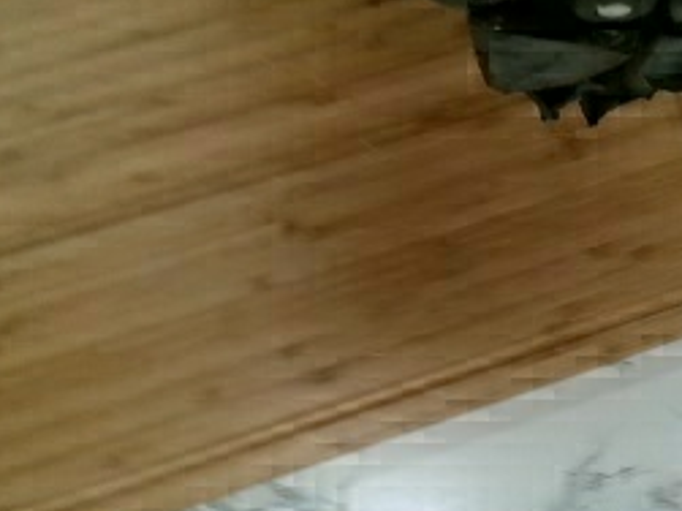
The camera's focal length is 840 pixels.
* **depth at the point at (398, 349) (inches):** 15.2
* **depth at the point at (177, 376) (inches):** 15.3
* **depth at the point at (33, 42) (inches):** 17.2
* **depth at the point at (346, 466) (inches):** 15.4
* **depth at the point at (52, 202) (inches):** 16.3
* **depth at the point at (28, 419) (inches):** 15.3
